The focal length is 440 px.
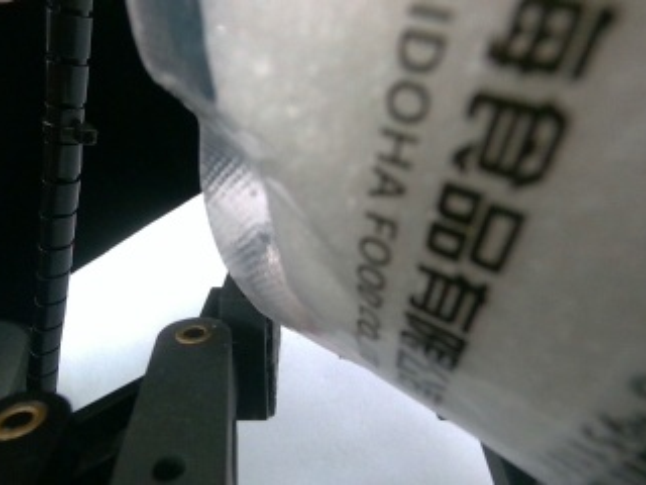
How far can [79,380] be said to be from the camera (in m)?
0.269

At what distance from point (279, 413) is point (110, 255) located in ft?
0.691

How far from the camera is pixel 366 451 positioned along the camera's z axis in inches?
7.70

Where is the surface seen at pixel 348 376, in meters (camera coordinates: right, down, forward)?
(0.013, 0.068, 0.223)

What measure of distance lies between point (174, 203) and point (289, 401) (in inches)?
8.58

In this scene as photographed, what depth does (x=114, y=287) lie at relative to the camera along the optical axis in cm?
31.7

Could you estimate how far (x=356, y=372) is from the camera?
222mm

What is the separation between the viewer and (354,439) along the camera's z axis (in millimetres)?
201

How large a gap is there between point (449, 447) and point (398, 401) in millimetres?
29

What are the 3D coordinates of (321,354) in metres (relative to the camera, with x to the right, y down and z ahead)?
(-0.001, 0.060, 0.235)

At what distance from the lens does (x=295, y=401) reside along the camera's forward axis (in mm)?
221

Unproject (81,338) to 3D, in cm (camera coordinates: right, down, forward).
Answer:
(-16.5, 6.6, 29.2)

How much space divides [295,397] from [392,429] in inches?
2.01

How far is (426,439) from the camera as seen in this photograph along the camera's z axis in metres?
0.192

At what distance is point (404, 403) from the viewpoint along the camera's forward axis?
0.205 m

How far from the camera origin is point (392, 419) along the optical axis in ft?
0.663
